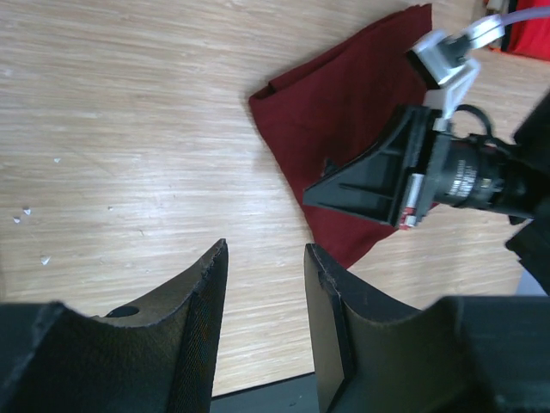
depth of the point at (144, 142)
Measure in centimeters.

approximately 30.8 centimeters

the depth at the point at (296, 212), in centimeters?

approximately 39.5 centimeters

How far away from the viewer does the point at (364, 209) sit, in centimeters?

approximately 29.7 centimeters

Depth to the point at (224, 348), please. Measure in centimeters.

approximately 42.0 centimeters

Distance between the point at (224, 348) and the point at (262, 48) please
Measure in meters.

approximately 0.345 meters

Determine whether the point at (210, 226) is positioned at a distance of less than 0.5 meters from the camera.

yes

